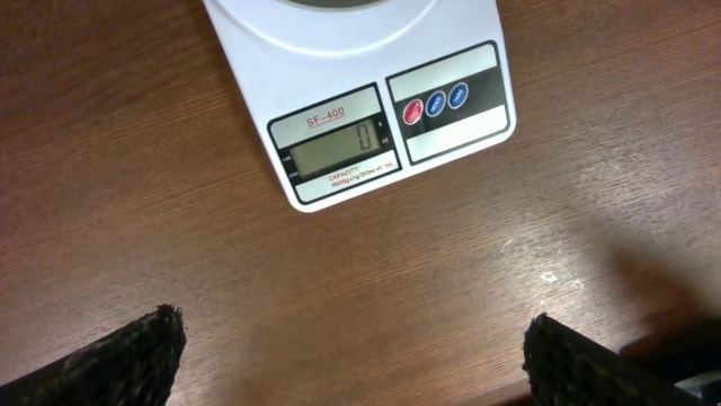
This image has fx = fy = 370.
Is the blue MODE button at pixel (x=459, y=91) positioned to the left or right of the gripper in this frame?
Confirmed: right.
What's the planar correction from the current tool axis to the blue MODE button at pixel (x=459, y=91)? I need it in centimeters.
Shift 5.9 centimeters to the right and 3.6 centimeters up.
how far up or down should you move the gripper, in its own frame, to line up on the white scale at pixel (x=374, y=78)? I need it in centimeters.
In the tool frame, the vertical correction needed to align with the white scale at pixel (x=374, y=78) is 4.4 centimeters up.
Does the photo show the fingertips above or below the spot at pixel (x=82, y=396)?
In the photo, the fingertips are above the spot at pixel (x=82, y=396).
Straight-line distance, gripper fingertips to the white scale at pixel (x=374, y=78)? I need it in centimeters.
About 15.6 centimeters straight-line.
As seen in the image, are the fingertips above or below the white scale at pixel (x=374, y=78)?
The fingertips appear below the white scale at pixel (x=374, y=78) in the image.
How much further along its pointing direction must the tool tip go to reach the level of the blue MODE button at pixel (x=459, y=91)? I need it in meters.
About 0.156 meters, forward only.
